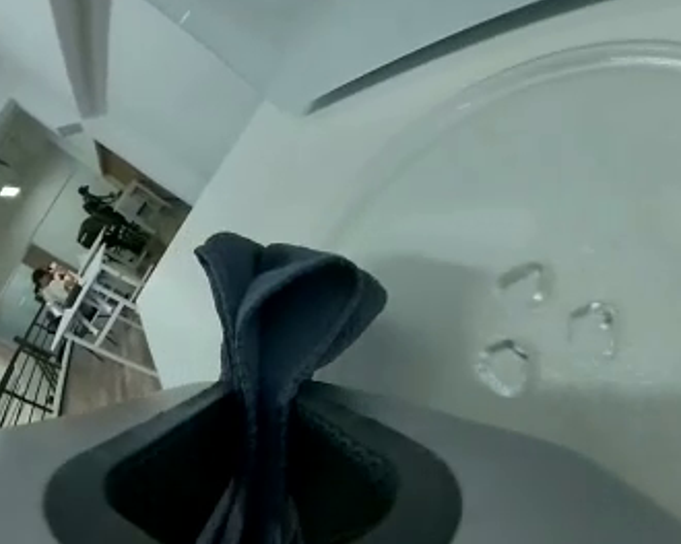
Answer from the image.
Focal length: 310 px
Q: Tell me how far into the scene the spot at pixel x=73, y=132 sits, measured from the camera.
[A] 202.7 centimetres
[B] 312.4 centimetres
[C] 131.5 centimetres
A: [A]
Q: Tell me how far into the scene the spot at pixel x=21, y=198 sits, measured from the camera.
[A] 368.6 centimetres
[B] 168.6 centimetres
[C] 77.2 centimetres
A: [A]
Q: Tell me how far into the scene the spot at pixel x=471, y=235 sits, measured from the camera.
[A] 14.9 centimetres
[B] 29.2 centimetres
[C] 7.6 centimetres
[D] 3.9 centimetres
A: [A]
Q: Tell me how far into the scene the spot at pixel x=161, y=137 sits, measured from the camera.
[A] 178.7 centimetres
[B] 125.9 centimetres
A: [A]
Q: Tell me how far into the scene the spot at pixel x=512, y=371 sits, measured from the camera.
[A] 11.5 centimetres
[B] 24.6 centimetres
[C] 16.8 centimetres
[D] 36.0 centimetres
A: [A]
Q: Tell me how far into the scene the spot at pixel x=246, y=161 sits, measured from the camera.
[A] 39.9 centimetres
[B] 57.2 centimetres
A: [A]
